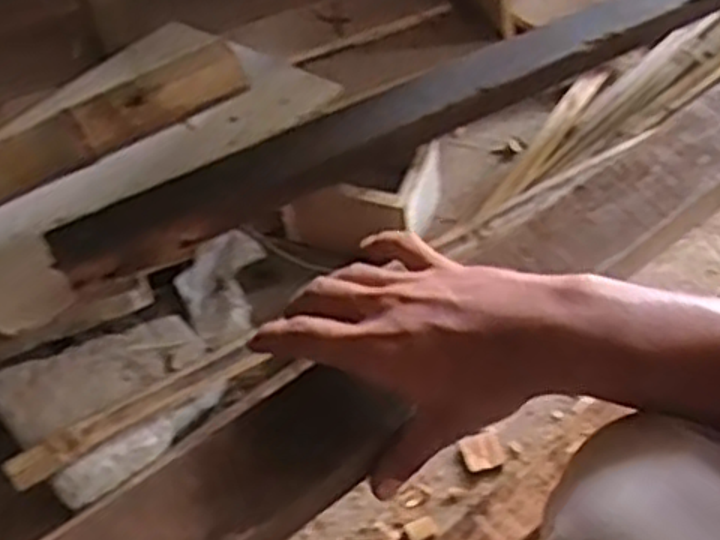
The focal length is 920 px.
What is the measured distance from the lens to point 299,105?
4.061 ft

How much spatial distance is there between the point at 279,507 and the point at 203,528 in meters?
0.04

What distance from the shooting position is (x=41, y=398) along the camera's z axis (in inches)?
39.05

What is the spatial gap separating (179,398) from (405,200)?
32.5cm

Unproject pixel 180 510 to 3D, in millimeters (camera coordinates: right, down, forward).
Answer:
(-83, 114, 450)

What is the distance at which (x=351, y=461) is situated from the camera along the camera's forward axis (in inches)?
18.44

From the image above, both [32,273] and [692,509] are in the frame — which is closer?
[692,509]

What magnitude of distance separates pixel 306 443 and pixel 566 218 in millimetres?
200

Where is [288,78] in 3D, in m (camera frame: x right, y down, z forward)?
(-0.088, -0.247, 1.240)

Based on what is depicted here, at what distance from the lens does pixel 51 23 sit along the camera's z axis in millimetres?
1540

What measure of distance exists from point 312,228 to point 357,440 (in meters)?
0.67

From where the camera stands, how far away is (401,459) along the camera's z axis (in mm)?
470

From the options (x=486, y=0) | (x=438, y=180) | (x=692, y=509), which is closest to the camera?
(x=692, y=509)

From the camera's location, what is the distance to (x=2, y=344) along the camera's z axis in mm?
1029

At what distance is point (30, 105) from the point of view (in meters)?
1.27

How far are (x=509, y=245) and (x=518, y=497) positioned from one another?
0.41 metres

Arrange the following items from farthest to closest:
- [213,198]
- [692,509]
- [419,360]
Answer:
[213,198], [419,360], [692,509]

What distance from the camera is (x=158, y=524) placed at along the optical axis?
449 millimetres

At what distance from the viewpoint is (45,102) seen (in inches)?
50.25

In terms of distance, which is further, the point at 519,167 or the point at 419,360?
the point at 519,167

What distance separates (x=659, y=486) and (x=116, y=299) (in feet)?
2.58

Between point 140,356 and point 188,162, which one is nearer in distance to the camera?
point 140,356

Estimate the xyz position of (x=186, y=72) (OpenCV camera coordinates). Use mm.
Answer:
(-191, -222, 1104)
